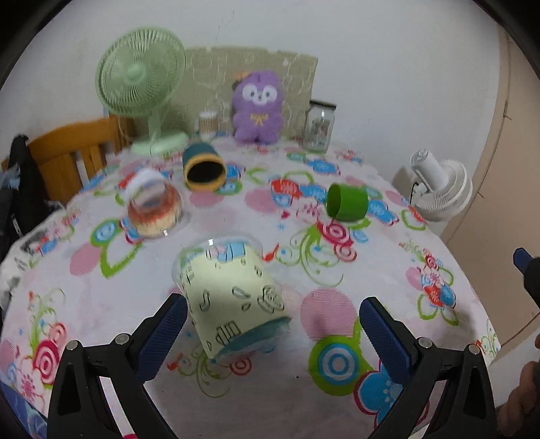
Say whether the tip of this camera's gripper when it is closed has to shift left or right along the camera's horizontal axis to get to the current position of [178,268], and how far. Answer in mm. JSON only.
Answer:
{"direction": "left", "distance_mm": 97}

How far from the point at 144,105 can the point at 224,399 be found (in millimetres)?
517

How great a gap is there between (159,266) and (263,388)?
156 mm

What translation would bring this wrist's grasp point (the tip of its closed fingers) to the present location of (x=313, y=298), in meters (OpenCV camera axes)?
(0.040, 0.026, 0.061)

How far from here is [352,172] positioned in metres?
0.453

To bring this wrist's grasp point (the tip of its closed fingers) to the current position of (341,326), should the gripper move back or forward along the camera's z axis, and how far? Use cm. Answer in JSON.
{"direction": "forward", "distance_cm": 4.0}

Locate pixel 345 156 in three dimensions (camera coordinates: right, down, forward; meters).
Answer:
(0.212, -0.228, 0.540)

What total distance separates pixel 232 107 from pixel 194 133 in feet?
0.467

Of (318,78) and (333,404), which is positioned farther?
(318,78)

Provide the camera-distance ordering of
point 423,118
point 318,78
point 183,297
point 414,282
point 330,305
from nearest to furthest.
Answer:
point 183,297, point 330,305, point 414,282, point 318,78, point 423,118

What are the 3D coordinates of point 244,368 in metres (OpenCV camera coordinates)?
(-0.021, 0.102, 0.135)

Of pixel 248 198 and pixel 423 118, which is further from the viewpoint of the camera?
pixel 423 118

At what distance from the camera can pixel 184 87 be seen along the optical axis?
0.455m

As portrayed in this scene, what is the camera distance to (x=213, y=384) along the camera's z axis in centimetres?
12.2

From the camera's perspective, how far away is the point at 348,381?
0.130 meters

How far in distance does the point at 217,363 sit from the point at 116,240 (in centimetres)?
19.6

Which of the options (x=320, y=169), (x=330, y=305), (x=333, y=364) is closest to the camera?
(x=333, y=364)

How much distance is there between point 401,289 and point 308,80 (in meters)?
0.611

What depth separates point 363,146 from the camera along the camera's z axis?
66.1cm

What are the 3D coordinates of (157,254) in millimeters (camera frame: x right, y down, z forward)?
(-128, 21, 208)

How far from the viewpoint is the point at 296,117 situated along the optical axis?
0.573m

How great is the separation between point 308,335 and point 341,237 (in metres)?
0.144

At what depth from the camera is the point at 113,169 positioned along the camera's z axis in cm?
35.9

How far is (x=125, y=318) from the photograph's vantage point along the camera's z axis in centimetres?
14.5

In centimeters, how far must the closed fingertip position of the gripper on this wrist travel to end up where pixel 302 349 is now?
6.8

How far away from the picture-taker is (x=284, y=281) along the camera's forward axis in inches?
8.02

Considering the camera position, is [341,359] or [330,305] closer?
[341,359]
